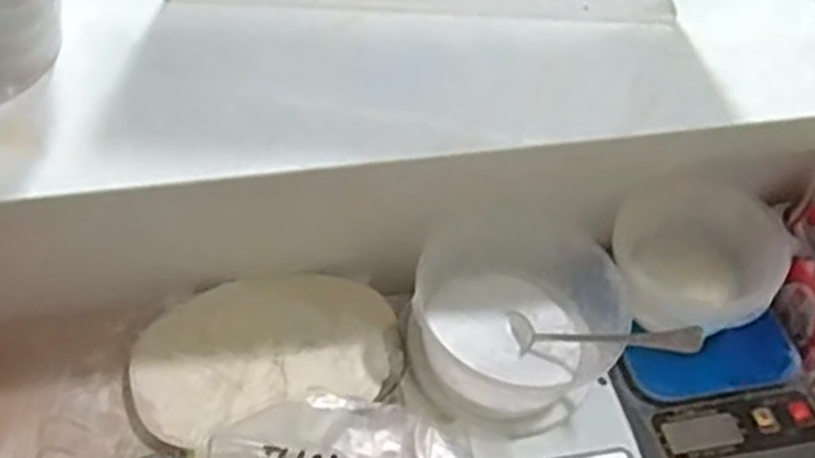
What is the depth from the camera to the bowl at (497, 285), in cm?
64.4
